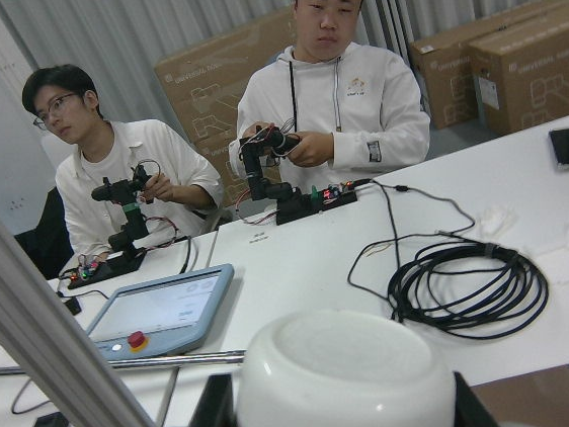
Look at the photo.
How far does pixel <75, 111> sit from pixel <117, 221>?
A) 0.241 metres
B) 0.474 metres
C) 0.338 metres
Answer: C)
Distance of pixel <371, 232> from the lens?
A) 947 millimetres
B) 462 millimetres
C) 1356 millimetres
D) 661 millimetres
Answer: A)
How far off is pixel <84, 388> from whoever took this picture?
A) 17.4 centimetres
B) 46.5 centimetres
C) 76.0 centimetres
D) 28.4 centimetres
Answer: B)
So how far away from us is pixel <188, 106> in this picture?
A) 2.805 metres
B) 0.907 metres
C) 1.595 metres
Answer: A)
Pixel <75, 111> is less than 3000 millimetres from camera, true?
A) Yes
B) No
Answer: A)
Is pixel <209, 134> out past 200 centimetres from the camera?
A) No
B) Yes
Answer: B)
